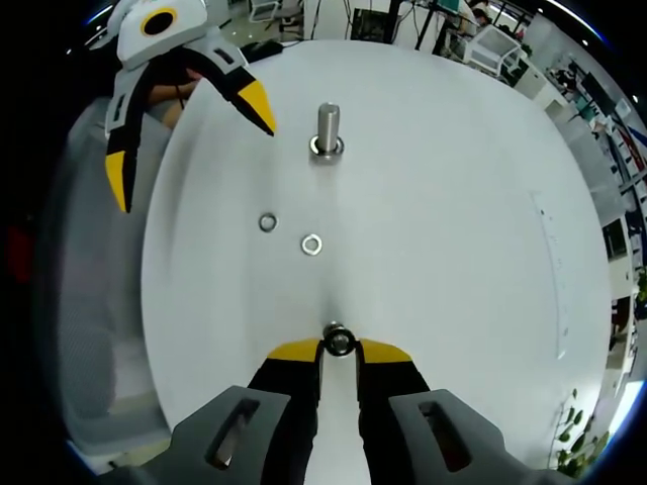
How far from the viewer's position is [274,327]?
0.172 m

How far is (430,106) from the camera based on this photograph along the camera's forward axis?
10.38 inches

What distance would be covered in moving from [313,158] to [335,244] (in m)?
0.100

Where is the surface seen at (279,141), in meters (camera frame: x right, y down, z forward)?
(-0.060, -0.123, 0.225)

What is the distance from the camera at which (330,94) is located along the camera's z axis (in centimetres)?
25.4

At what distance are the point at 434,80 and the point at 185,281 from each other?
526 mm

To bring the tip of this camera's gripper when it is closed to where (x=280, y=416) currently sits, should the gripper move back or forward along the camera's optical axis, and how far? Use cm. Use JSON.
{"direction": "back", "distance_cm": 8.1}

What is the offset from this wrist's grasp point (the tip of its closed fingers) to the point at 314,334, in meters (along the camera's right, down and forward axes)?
(-0.018, 0.013, 0.047)

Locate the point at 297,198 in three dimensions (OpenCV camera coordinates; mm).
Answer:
(-33, -48, 205)

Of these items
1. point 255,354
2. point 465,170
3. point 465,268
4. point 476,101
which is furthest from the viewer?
point 476,101

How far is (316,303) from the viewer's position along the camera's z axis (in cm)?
17.9

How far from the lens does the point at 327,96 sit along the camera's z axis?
0.829 feet

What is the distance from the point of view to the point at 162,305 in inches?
6.62

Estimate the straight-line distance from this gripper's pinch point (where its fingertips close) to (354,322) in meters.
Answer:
0.054

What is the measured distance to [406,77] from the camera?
0.287m

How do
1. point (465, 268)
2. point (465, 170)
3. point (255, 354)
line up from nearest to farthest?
point (255, 354), point (465, 268), point (465, 170)

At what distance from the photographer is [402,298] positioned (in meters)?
0.184

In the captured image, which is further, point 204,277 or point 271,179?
point 271,179

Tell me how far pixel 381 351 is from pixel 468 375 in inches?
6.59

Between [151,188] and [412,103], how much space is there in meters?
0.404

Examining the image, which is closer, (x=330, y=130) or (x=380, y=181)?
(x=330, y=130)

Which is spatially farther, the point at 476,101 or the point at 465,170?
the point at 476,101

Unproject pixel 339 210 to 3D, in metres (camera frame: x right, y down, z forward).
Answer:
(0.008, -0.035, 0.203)

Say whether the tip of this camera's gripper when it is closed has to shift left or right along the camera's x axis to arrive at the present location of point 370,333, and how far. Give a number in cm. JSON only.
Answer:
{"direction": "right", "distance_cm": 3.0}

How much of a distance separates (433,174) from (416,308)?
0.508 ft

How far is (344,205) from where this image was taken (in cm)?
20.5

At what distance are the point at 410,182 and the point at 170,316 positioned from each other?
0.295 meters
